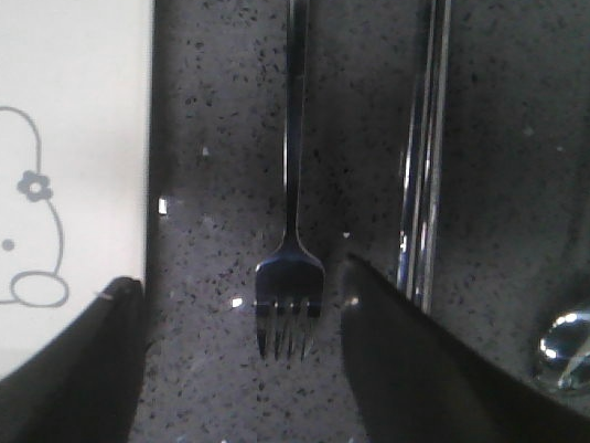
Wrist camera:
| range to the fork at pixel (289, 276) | 7.5 inches |
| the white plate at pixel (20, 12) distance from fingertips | 5.1 inches |
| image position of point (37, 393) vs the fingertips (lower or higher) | lower |
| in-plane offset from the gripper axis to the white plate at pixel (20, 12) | 3.0 inches left, then 2.1 inches up |
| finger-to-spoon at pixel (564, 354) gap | 5.8 inches |
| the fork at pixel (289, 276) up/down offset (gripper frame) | 1.3 inches down |
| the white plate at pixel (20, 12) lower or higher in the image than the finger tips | higher |
